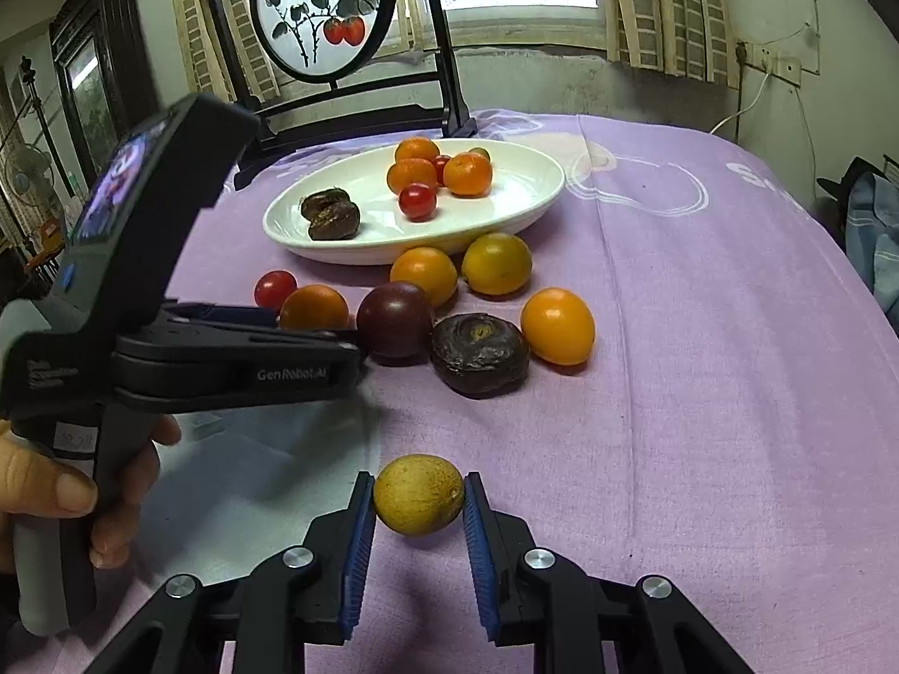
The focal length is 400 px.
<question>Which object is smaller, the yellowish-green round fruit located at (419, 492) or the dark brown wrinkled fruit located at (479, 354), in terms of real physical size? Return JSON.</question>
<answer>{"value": "yellowish-green round fruit"}</answer>
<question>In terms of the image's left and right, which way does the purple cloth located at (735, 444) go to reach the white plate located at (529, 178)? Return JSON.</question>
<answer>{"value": "left"}</answer>
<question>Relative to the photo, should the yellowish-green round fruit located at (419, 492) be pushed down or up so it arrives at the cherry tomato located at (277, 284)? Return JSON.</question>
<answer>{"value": "up"}</answer>
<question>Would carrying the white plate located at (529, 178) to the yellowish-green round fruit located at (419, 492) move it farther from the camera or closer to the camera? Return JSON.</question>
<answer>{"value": "closer"}</answer>
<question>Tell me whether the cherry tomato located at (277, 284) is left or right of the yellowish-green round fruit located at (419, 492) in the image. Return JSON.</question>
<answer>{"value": "left"}</answer>
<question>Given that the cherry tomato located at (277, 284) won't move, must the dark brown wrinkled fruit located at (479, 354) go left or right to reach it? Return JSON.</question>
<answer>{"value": "left"}</answer>
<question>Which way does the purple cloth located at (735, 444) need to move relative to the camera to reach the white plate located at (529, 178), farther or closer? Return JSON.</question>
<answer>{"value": "farther"}</answer>
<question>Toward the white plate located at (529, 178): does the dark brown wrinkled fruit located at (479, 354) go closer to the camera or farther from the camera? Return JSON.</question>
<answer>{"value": "farther"}</answer>
